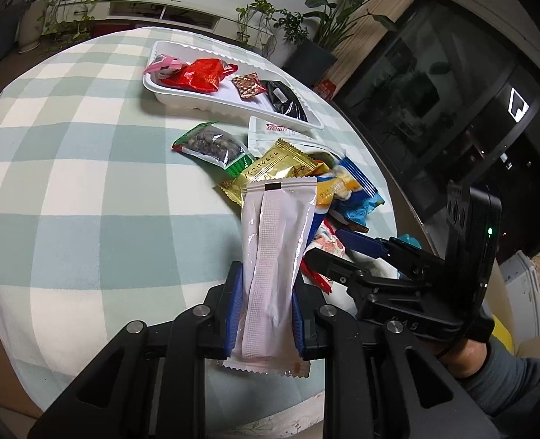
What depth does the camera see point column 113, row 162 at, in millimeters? 148 millimeters.
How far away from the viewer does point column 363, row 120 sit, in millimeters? 2612 millimeters.
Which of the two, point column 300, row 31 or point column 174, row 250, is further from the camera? Point column 300, row 31.
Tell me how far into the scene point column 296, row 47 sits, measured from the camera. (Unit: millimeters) 1826 millimeters.
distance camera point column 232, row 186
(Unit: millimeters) 188 millimeters.
